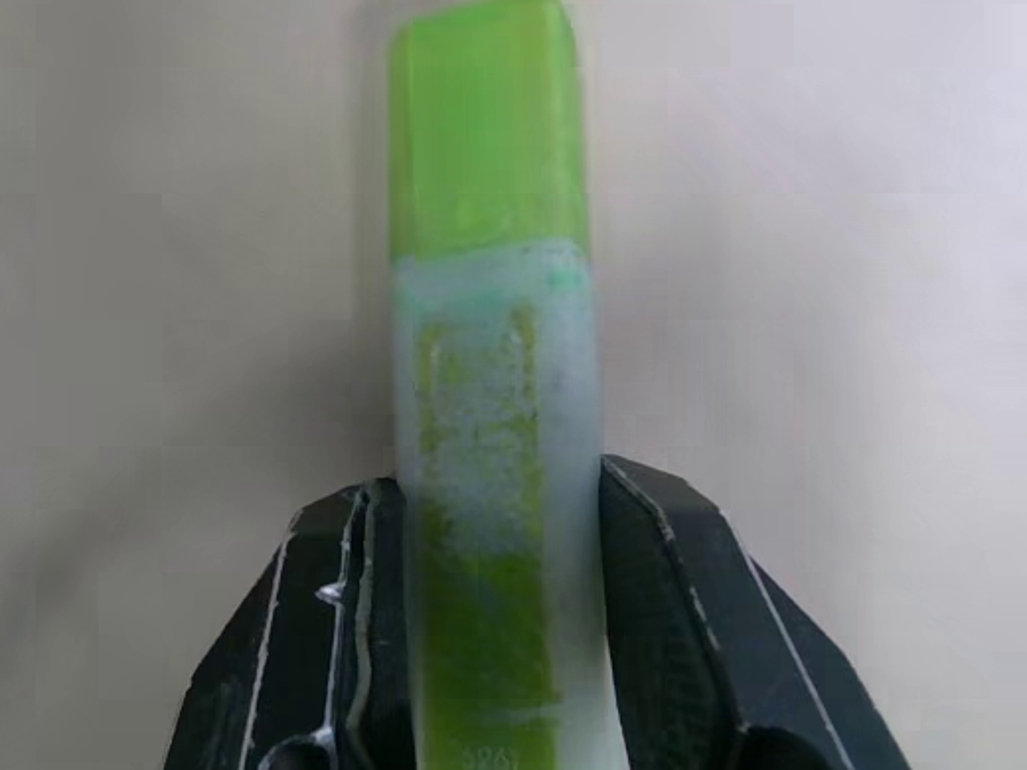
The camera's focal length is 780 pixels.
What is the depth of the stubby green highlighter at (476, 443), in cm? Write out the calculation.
Physical size ≈ 2.4 cm
Opposite edges: (398, 448), (601, 437)
Size in pixels = sqrt((601 - 398)^2 + (448 - 437)^2) = 203 px
Distance from the camera = focal length * physical size / size in pixels = 780 * 2.4 / 203 = 9.2 cm
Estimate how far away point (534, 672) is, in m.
0.086
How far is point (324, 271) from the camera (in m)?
0.110
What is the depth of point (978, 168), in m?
0.105
